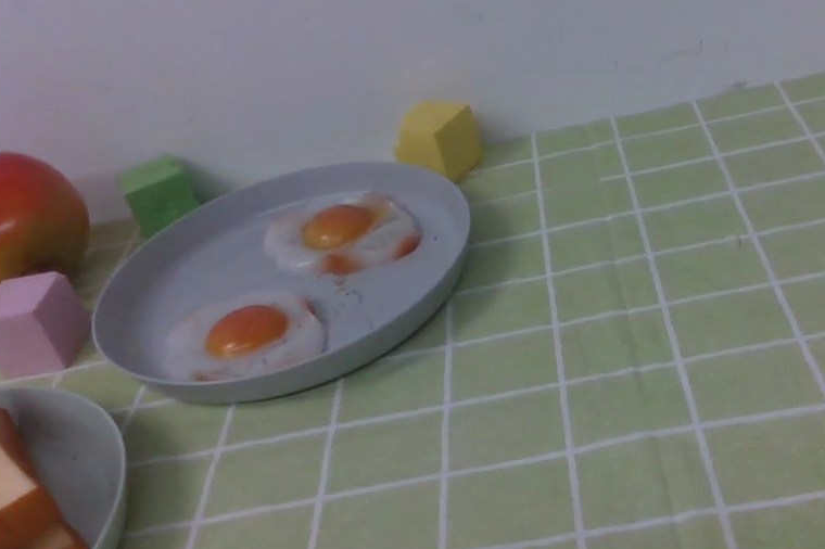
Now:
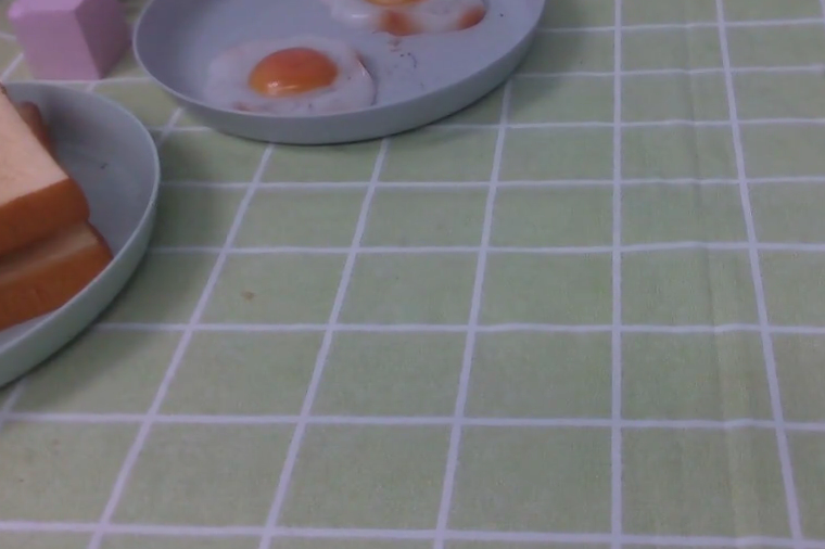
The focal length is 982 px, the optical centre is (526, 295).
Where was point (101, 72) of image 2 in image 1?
[65, 362]
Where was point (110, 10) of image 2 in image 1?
[67, 302]
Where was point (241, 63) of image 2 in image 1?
[197, 331]
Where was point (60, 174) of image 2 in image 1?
[29, 484]
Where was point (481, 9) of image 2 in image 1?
[416, 235]
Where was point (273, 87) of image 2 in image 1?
[228, 349]
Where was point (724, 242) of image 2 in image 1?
[670, 427]
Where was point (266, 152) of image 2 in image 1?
[228, 413]
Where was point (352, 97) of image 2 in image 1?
[304, 345]
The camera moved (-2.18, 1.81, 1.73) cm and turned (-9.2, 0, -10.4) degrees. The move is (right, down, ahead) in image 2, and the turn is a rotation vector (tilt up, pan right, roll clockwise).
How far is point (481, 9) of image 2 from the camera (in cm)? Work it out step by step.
Same point in image 1: (416, 235)
Lens distortion: small
Without the rotation = (416, 235) rotated by (9.2, 0, 10.4) degrees = (441, 55)
Shift in y = 55 − 9 = 46 px
Pixels from centre = 55 − 295 = -240 px
Depth = (focal length × move down − pixels from centre × move ahead) ÷ shift = (982 × 1.81 − (-240) × 1.73) ÷ 46 = (1777.42 − (-415.2)) ÷ 46 = 2192.62 ÷ 46 = 47.7 cm
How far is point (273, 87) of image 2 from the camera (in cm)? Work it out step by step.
Same point in image 1: (228, 349)
Lens distortion: small
Without the rotation = (228, 349) rotated by (9.2, 0, 10.4) degrees = (235, 136)
Shift in y = 136 − 87 = 49 px
Pixels from centre = 136 − 295 = -159 px
Depth = (focal length × move down − pixels from centre × move ahead) ÷ shift = (982 × 1.81 − (-159) × 1.73) ÷ 49 = (1777.42 − (-275.07)) ÷ 49 = 2052.49 ÷ 49 = 41.9 cm
